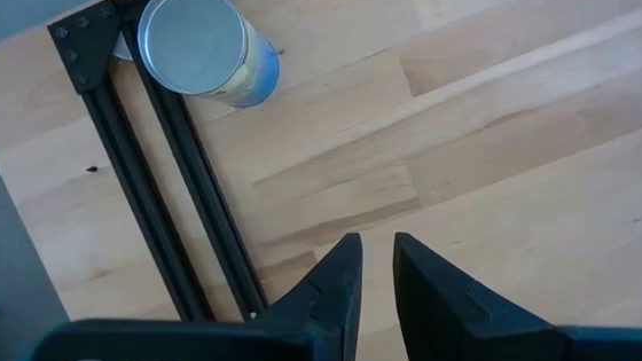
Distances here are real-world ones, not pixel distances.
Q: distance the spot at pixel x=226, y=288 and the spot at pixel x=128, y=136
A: 0.162 m
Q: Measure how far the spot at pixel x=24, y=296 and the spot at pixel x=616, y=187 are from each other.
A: 1.689 m
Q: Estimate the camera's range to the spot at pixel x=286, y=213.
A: 0.340 m
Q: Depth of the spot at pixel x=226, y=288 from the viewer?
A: 0.350 m
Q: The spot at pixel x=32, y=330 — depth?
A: 1.339 m
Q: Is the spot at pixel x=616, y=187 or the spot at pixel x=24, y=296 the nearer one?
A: The spot at pixel x=616, y=187
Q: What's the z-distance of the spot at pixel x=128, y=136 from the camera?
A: 0.335 m
